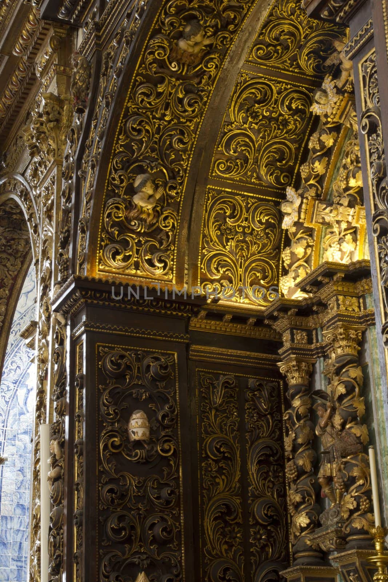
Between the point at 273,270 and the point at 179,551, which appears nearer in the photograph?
the point at 179,551

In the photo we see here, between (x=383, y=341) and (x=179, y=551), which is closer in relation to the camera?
(x=383, y=341)

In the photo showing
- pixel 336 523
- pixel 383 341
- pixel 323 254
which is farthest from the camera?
pixel 323 254

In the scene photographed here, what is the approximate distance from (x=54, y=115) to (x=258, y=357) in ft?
8.52

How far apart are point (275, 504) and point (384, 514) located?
118cm

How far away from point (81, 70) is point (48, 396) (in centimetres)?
249

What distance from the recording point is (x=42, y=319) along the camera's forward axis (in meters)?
7.29

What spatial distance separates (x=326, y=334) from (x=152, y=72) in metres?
2.20

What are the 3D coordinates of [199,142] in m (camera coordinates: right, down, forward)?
(0.04, -1.09, 6.69)

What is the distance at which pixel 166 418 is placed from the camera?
6.19 metres

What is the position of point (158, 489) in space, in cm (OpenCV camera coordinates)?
(-24, 132, 602)

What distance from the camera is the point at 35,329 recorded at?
8.52 metres

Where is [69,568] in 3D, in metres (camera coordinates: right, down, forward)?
(-0.80, 1.79, 5.86)

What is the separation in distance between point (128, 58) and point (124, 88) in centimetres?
21

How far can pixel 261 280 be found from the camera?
701 centimetres

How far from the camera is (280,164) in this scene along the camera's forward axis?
7.05 meters

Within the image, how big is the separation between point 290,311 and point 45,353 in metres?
1.98

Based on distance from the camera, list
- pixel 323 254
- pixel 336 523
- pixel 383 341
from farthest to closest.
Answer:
pixel 323 254, pixel 336 523, pixel 383 341

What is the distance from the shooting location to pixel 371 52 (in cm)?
341

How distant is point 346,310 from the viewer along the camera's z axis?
6117 mm

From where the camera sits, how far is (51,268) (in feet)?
23.9

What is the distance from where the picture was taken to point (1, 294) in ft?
34.9

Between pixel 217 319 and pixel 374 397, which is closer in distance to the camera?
pixel 374 397
